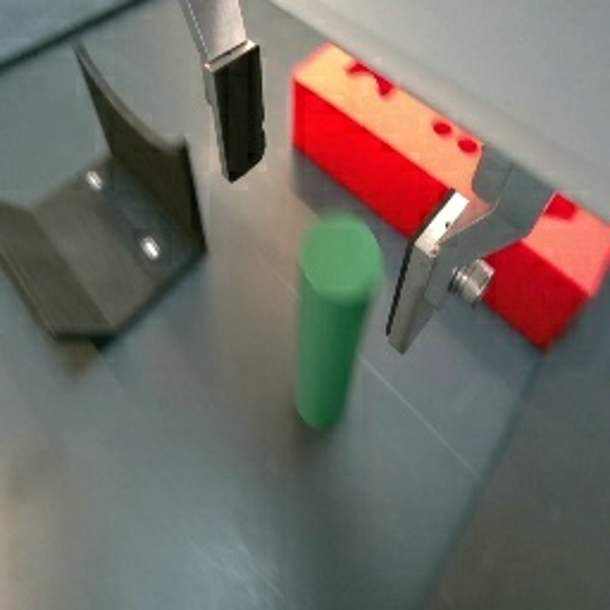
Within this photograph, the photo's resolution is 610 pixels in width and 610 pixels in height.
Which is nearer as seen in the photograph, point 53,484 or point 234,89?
point 234,89

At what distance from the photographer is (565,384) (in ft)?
0.686

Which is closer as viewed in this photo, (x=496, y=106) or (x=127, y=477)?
(x=496, y=106)

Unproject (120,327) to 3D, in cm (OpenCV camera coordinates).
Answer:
(-11.4, 1.1, 23.8)

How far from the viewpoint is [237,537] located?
193 millimetres

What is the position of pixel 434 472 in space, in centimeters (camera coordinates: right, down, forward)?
(7.7, 7.1, 20.9)

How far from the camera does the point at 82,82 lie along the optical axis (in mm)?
362

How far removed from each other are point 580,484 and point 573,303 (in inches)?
3.27

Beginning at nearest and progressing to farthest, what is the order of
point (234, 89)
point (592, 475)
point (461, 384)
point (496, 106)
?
1. point (496, 106)
2. point (234, 89)
3. point (592, 475)
4. point (461, 384)

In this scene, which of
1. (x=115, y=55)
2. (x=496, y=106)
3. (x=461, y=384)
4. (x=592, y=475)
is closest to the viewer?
(x=496, y=106)

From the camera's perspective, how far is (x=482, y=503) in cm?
19.1

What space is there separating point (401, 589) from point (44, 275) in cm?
24.9

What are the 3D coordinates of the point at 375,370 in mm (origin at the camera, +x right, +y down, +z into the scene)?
(49, 31, 235)

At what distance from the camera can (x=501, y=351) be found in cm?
24.4

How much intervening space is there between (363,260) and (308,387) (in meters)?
0.067

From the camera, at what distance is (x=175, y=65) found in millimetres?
379

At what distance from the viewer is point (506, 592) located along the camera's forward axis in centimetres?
15.8

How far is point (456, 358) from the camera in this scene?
0.240 metres

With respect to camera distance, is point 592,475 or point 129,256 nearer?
point 592,475

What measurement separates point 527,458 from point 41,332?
29.6 centimetres

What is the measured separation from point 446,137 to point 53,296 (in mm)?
276

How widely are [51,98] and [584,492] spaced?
1.505 feet

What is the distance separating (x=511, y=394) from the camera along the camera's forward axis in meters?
0.231
